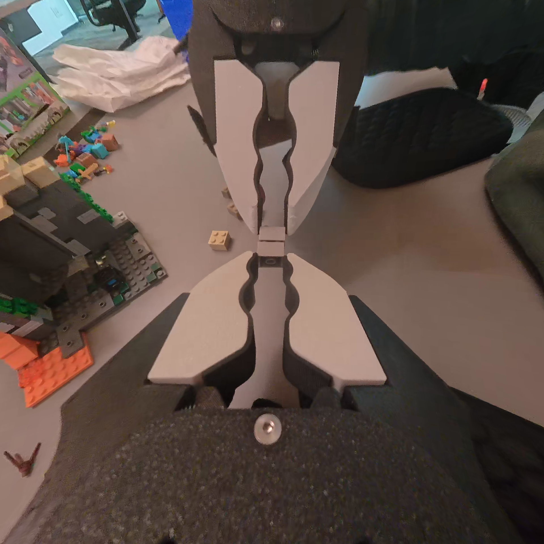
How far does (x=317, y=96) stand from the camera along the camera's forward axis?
0.123 m

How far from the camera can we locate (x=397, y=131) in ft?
0.804

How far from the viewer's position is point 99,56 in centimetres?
40.4

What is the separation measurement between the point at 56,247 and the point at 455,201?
37.4 cm

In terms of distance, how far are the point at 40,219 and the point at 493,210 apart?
390mm

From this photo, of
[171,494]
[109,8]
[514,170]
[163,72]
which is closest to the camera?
[171,494]

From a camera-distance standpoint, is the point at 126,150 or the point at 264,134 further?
the point at 126,150

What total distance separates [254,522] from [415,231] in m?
0.224

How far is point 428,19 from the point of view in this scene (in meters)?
0.181

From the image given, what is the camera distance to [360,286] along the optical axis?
0.599 feet

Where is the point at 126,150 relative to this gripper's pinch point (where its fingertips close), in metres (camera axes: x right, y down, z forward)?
(-0.216, -0.172, 0.197)

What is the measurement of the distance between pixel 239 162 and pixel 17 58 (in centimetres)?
55.2

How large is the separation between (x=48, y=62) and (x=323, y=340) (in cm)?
520.2

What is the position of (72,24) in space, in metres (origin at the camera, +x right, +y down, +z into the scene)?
(-3.415, -4.242, 3.916)

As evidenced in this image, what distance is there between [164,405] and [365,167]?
0.251 metres

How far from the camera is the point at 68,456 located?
0.156 ft

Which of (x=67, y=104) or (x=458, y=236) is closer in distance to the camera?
(x=458, y=236)

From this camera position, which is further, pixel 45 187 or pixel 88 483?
pixel 45 187

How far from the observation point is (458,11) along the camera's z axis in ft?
0.579

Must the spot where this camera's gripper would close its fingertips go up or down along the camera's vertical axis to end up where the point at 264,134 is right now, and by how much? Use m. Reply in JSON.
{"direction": "up", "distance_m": 0.098}

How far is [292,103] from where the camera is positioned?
12.4 cm

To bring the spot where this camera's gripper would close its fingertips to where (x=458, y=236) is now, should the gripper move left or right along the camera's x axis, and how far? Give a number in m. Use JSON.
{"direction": "right", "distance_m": 0.159}

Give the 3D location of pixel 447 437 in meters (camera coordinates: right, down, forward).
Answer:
(0.040, 0.038, 0.052)

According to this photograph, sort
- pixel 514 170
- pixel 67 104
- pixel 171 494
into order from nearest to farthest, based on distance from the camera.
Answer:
pixel 171 494 < pixel 514 170 < pixel 67 104

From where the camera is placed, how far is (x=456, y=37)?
19.3cm

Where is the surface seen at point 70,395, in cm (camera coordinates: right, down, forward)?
(-14.8, 9.1, 16.8)

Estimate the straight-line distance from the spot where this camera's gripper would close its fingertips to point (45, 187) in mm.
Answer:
192
